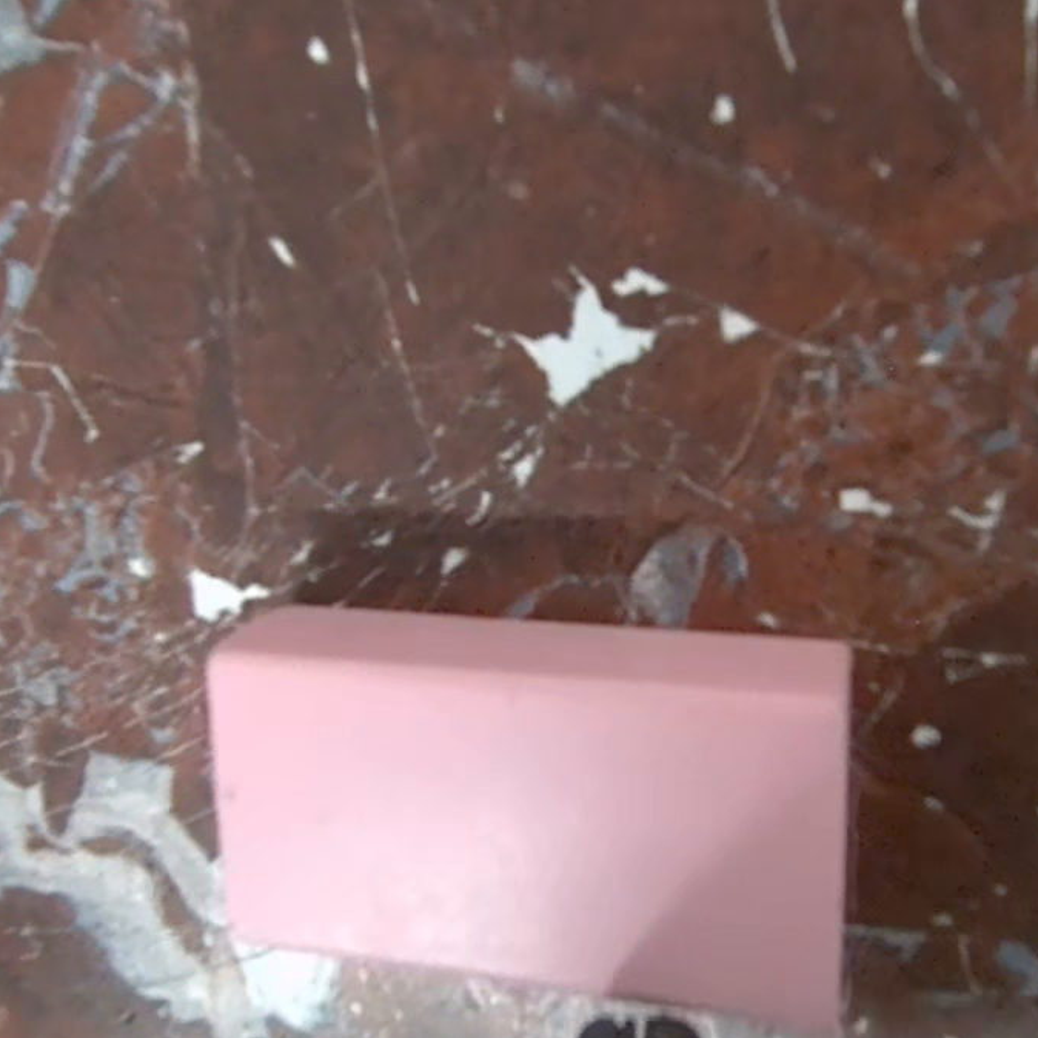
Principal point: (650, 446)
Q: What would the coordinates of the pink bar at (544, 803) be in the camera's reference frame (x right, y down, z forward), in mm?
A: (-7, 28, 94)
